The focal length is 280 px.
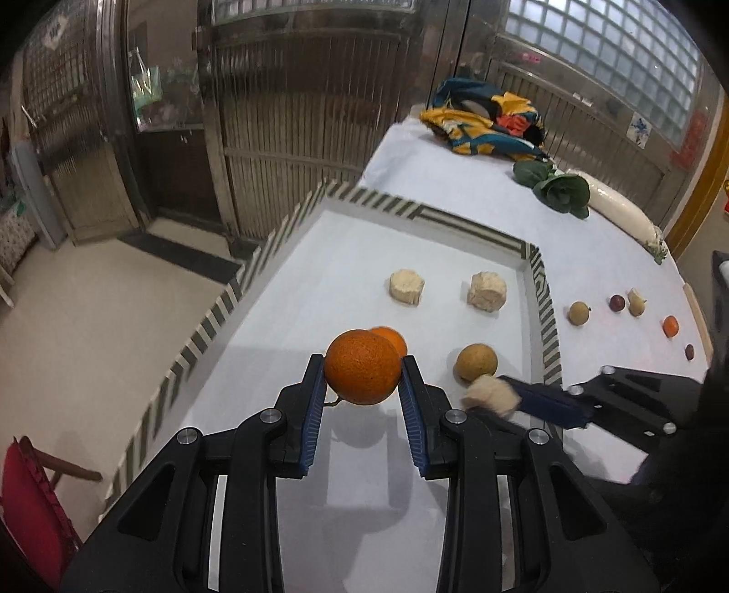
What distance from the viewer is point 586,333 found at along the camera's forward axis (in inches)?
8.64

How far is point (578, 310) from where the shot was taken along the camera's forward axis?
21.4 centimetres

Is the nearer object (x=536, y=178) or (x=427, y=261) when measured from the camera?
(x=427, y=261)

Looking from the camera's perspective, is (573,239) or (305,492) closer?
(305,492)

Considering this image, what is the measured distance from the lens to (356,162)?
78.5cm

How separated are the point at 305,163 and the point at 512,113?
2.111ft

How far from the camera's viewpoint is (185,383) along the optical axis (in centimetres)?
13.6

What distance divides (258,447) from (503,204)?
0.409 metres

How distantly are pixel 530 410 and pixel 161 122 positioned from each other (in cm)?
172.0

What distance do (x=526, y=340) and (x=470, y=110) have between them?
559 mm

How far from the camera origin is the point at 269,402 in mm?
157

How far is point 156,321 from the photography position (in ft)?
3.281

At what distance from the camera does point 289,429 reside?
2.99 inches

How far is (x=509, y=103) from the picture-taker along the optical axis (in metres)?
0.446

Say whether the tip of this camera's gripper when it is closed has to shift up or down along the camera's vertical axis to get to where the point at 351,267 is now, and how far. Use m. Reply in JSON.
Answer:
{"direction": "up", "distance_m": 0.060}

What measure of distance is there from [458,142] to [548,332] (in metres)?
0.404

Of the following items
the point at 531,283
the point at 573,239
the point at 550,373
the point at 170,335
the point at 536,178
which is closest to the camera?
the point at 550,373

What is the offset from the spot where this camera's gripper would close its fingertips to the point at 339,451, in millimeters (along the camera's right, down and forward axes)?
(-12, 53, 13)

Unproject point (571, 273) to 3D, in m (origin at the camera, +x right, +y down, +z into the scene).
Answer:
(0.260, -0.030, 0.275)

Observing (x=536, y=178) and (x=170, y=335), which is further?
(x=170, y=335)

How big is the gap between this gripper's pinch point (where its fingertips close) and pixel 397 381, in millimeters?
27

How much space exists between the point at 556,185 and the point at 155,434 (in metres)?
0.594

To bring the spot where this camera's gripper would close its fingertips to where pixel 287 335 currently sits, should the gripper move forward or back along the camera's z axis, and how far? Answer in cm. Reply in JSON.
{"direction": "forward", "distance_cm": 5.7}

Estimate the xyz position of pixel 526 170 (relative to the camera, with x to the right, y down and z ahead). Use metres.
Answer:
(0.293, -0.226, 0.398)

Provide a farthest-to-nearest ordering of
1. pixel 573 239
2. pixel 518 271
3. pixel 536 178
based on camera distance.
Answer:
pixel 536 178 > pixel 573 239 > pixel 518 271

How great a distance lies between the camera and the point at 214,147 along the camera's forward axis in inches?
33.45

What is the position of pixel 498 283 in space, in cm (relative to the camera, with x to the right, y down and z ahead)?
(10.7, -1.1, 20.1)
